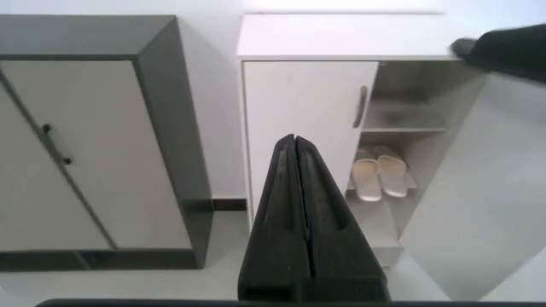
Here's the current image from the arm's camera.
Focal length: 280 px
<question>If you stretched a string from pixel (175, 82) straight to pixel (145, 234), how long would it be?</question>
<answer>460 millimetres</answer>
<question>Which is farther away in this picture, pixel (135, 56) or pixel (159, 129)?</question>
<answer>pixel (159, 129)</answer>
<question>What's the difference between how far pixel (394, 274) is and how far pixel (175, 82) is from the camera?</question>
<answer>282 millimetres</answer>
<question>Depth estimate for pixel (226, 284), please.</question>
<answer>956 millimetres</answer>
<question>What's the z-distance of pixel (309, 78) from the camera?</question>
<answer>525 millimetres</answer>
<question>Please tell me the depth of pixel (145, 234) as seen from the camera.</question>
<answer>837 millimetres</answer>
<question>What's the distance between pixel (226, 284) and pixel (309, 78)?</question>
<answer>753 millimetres</answer>
